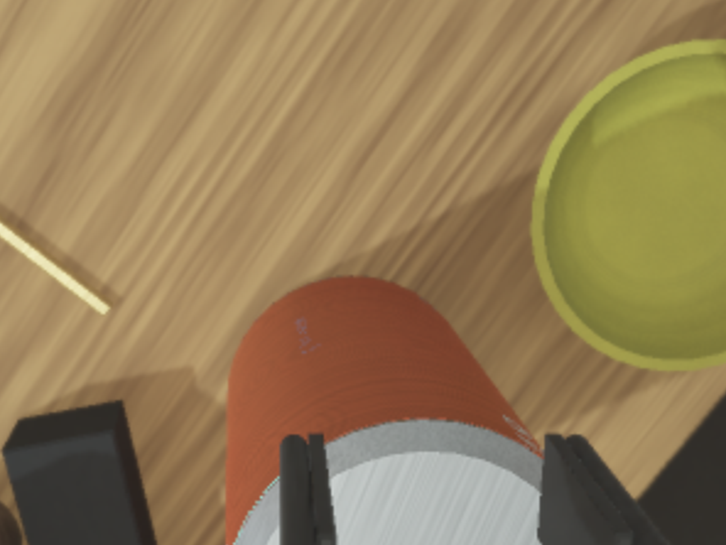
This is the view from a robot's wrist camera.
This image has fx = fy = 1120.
The surface at (337, 295) lies at roughly 11 inches from the camera.
The actual distance between the surface at (23, 354) and the box at pixel (89, 538) is close to 2 inches.
The camera's distance to the box at pixel (89, 538) comes out to 11 inches.
Of the can at pixel (405, 516) and the bowl at pixel (692, 204), the shallower in depth is the can.
The scene depth at the surface at (714, 244) is 12 inches.
Measured point to point, the bowl at pixel (692, 204) and the can at pixel (405, 516) are 6 inches apart.
Measured from the camera, the surface at (168, 50) is 11 inches away.
The camera's distance to the surface at (23, 354) comes out to 12 inches.
